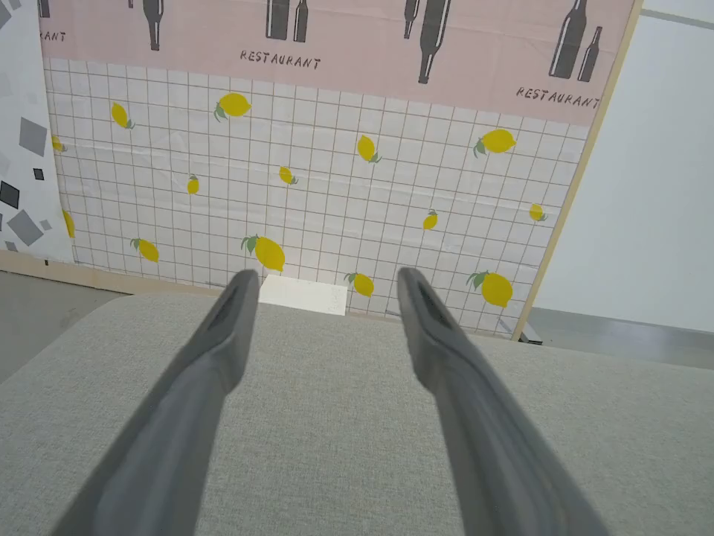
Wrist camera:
depth at point (598, 284):
118.4 centimetres.
direct distance point (598, 284)–point (491, 299):
43.0 centimetres.
point (674, 135) depth estimate:
100.3 centimetres.
camera depth of point (18, 305):
89.2 centimetres.
camera depth of point (491, 299):
99.1 centimetres.
camera-to-point (15, 137) distance:
80.4 centimetres.
straight-line distance point (15, 137) to point (674, 135):
171.6 centimetres.
